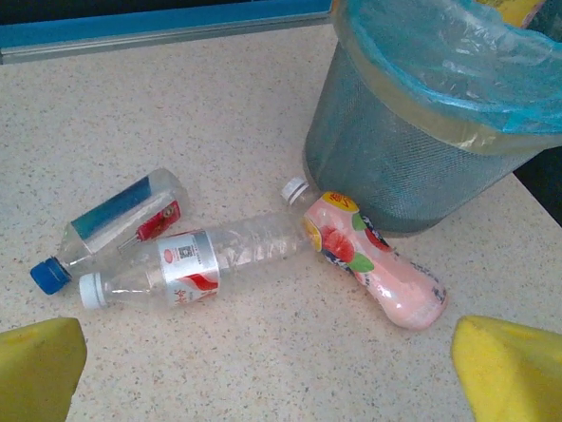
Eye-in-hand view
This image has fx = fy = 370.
If the arms must not cross, with one working from the image's left and the other from its right, which object goes to the left arm, the blue-capped bottle @ (134, 217) or the pink-labelled bottle @ (413, 298)?
Answer: the blue-capped bottle
If this image were rotated 180 degrees, which side of the gripper would the blue-capped bottle @ (134, 217) be on, left or right?
Answer: right
If the picture were mirrored top-to-bottom, would the pink-labelled bottle @ (413, 298) then sit nearer the top edge than the blue-capped bottle @ (134, 217)?
Answer: yes
